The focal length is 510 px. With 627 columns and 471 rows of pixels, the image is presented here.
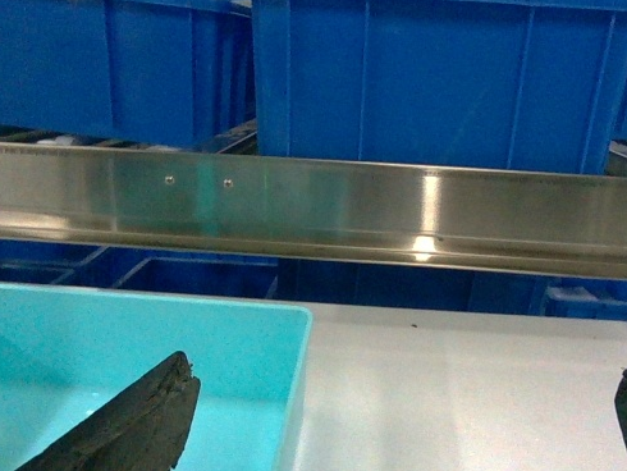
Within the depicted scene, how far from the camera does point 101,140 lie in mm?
672

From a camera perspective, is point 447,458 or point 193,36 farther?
point 193,36

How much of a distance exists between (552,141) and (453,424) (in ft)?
0.88

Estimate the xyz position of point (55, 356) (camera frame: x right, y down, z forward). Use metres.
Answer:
(-0.218, 0.103, 0.455)

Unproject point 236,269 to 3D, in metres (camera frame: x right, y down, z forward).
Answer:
(-0.180, 0.080, 1.237)

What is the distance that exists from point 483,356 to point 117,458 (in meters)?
0.48

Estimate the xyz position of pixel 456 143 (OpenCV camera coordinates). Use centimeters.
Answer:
(13.1, -8.5, 46.7)

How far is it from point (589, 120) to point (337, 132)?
0.23 meters

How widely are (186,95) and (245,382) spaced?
0.35 meters

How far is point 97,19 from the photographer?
1.986ft

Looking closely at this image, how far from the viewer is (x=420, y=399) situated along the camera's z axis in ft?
1.48

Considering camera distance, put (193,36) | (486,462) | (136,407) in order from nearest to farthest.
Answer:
(136,407)
(486,462)
(193,36)

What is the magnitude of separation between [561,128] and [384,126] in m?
0.16

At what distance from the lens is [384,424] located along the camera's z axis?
1.401 feet

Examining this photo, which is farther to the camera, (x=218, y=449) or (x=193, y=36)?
(x=193, y=36)

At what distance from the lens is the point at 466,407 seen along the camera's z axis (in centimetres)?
44.1

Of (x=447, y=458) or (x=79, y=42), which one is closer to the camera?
(x=447, y=458)

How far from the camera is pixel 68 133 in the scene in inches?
26.91

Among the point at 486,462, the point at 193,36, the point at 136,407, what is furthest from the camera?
the point at 193,36

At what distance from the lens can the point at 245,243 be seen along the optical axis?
51.0cm

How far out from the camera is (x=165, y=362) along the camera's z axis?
0.313 feet

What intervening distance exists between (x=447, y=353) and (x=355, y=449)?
0.15 metres

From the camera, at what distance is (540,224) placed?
0.47m
